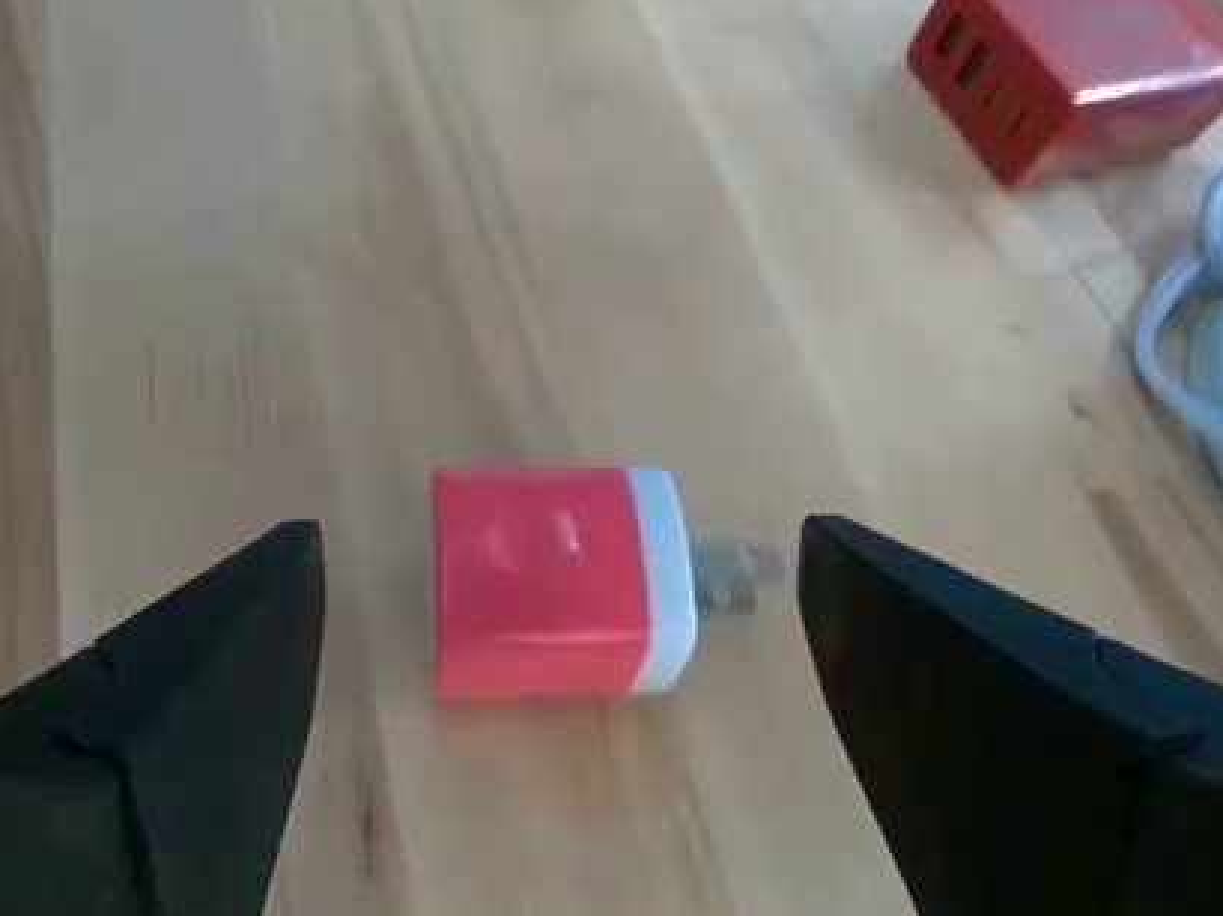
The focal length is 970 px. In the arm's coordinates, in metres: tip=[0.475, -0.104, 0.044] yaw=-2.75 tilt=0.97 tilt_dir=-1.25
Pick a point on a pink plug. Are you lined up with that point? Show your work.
Pink plug: at (556, 583)
Spot straight below the gripper: (563, 601)
Offset right in the image ≈ -0.001 m
Offset up in the image ≈ 0.003 m
Image right, in the arm's axes = (cos(yaw), sin(yaw)) = (cos(-2.75), sin(-2.75)) = (-0.924, -0.382)
Image up, in the arm's axes = (-sin(yaw), cos(yaw)) = (0.382, -0.924)
Move = offset right * image right + offset up * image up = -0.001 * (-0.924, -0.382) + 0.003 * (0.382, -0.924) = (0.002, -0.002) m
Goal = tip + move = (0.475, -0.104) + (0.002, -0.002) = (0.477, -0.106) m
Length of the move = sqrt(0.002^2 + (-0.002)^2) = 0.003 m
Lined up (within 0.02 m)? 0.003 < 0.02, so yes
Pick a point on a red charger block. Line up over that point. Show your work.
Red charger block: at (1078, 61)
Spot straight below the gripper: (563, 601)
Offset right in the image ≈ 0.114 m
Offset up in the image ≈ 0.123 m
Image right, in the arm's axes = (cos(yaw), sin(yaw)) = (cos(-2.75), sin(-2.75)) = (-0.924, -0.382)
Image up, in the arm's axes = (-sin(yaw), cos(yaw)) = (0.382, -0.924)
Move = offset right * image right + offset up * image up = 0.114 * (-0.924, -0.382) + 0.123 * (0.382, -0.924) = (-0.058, -0.157) m
Goal = tip + move = (0.475, -0.104) + (-0.058, -0.157) = (0.417, -0.261) m
Length of the move = sqrt((-0.058)^2 + (-0.157)^2) = 0.167 m
Lined up to begin with (within 0.02 m)? 0.167 >= 0.02, so no
